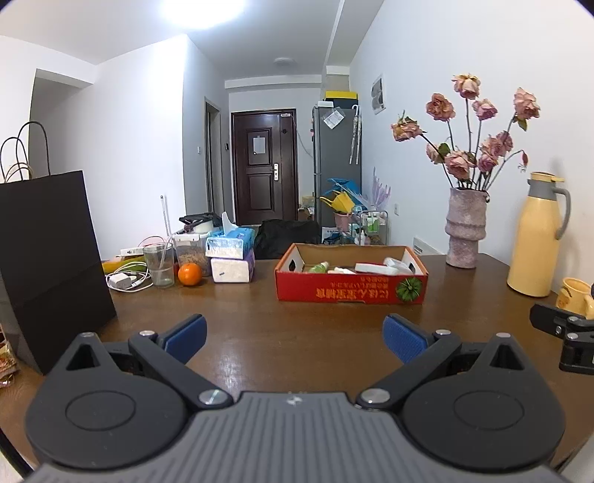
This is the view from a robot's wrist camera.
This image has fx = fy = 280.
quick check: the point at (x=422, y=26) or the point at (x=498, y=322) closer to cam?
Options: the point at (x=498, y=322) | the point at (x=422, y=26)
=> the point at (x=498, y=322)
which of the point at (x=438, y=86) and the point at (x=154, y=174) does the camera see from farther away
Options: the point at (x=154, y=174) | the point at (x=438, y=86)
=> the point at (x=154, y=174)
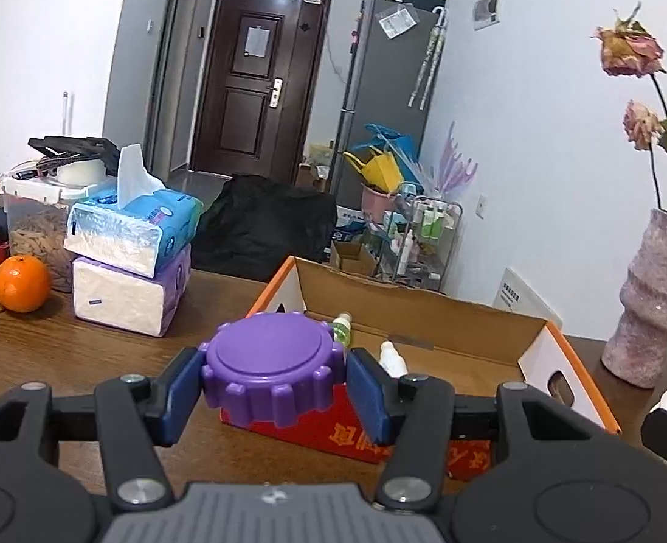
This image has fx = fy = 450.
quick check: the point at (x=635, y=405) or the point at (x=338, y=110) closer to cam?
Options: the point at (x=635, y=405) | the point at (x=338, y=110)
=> the point at (x=635, y=405)
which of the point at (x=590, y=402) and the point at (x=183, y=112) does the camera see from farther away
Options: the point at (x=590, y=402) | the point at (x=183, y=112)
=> the point at (x=183, y=112)
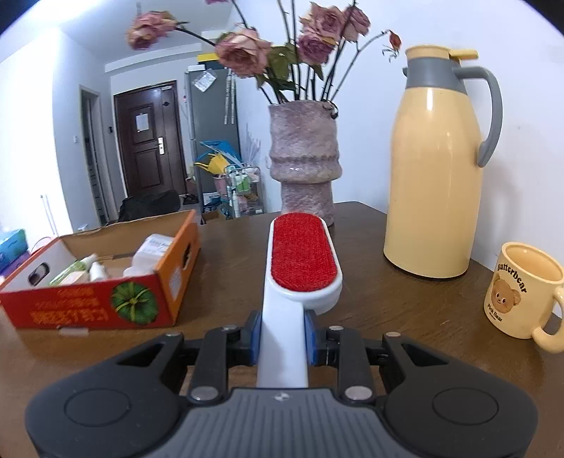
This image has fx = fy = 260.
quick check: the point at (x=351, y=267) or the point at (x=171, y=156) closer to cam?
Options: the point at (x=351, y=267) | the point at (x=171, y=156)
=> the point at (x=351, y=267)
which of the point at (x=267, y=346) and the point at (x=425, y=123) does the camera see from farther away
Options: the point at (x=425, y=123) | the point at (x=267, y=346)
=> the point at (x=425, y=123)
